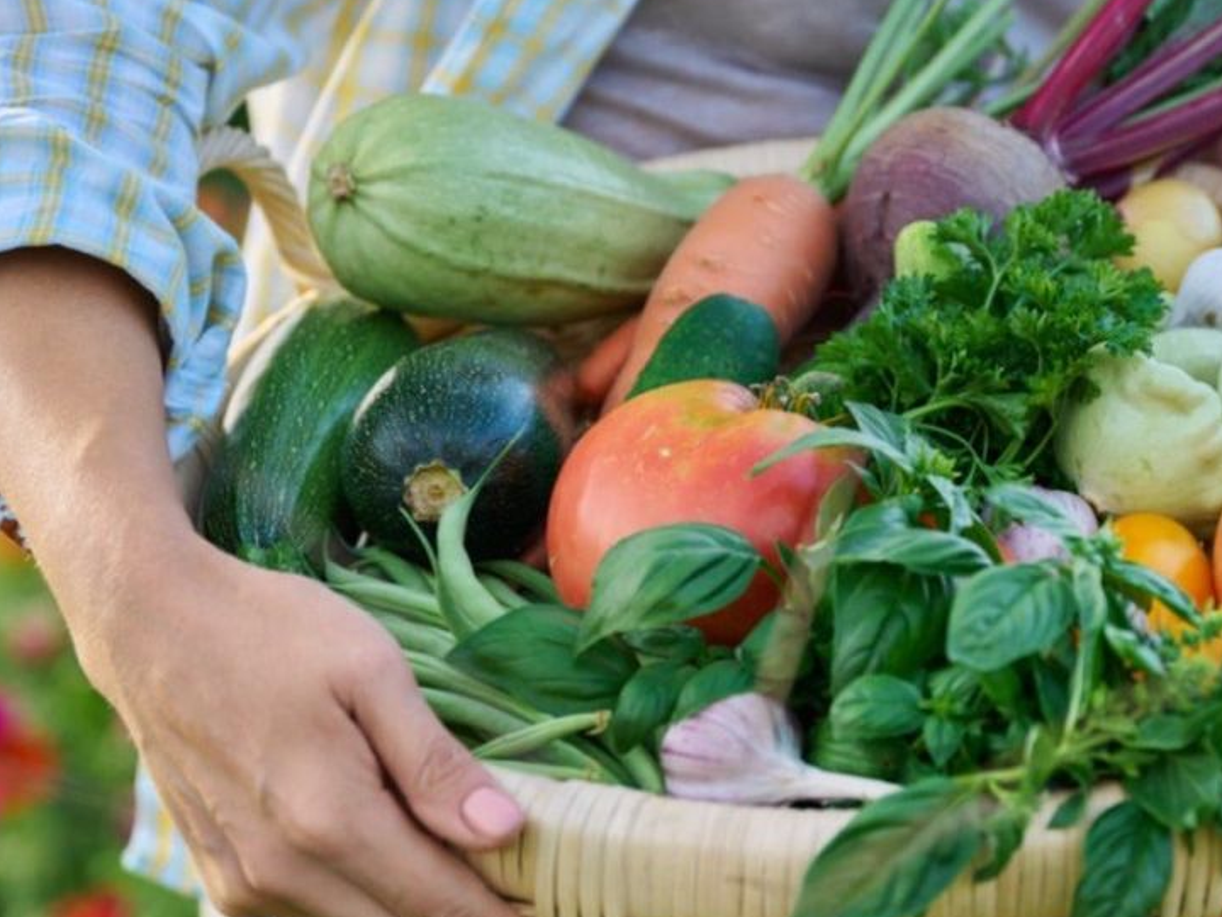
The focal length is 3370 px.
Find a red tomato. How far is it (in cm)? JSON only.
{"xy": [688, 484], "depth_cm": 105.3}
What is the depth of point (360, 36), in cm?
125.7
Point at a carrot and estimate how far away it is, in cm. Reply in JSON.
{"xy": [744, 264], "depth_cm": 117.7}
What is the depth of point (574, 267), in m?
1.20
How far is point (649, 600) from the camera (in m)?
1.00
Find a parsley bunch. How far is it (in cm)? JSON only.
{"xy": [998, 333], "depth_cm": 109.9}
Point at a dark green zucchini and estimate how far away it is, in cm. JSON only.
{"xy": [299, 437], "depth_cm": 113.6}
